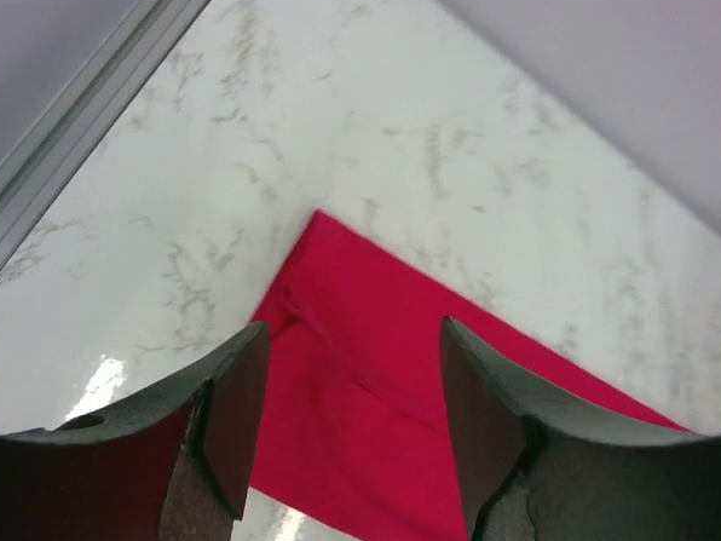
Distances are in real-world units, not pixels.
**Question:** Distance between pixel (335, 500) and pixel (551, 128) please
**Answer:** The distance is about 0.444 meters.

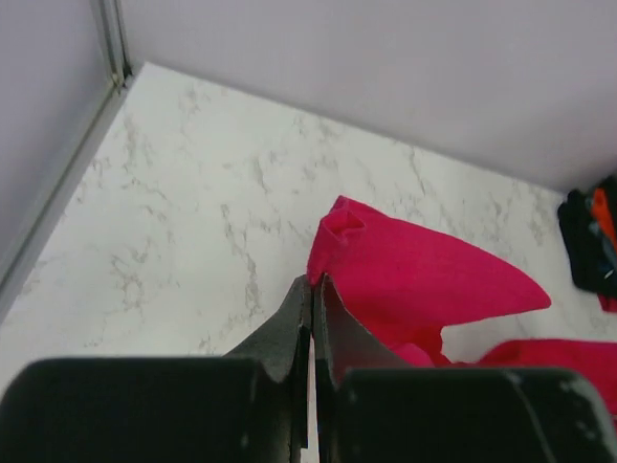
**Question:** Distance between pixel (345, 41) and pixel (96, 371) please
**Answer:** The distance is about 0.642 meters.

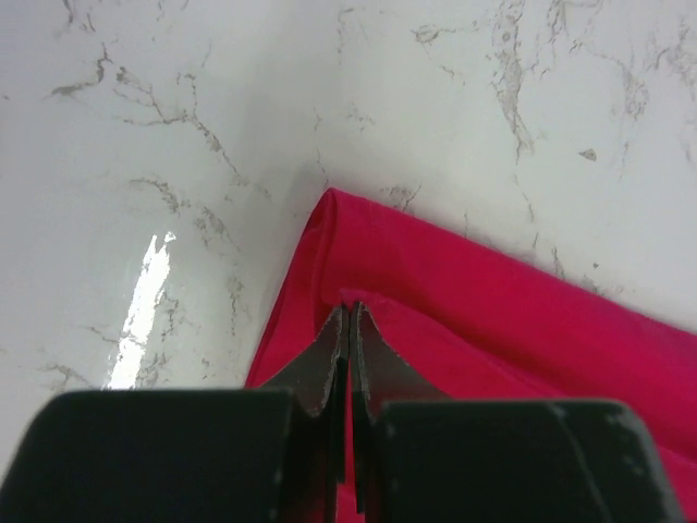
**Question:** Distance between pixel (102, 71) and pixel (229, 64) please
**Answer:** The distance is about 0.046 meters.

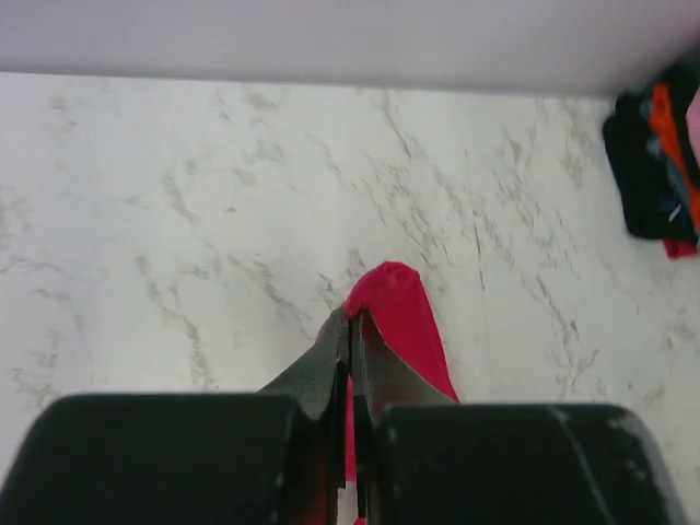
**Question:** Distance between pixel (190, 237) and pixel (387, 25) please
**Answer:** The distance is about 0.321 meters.

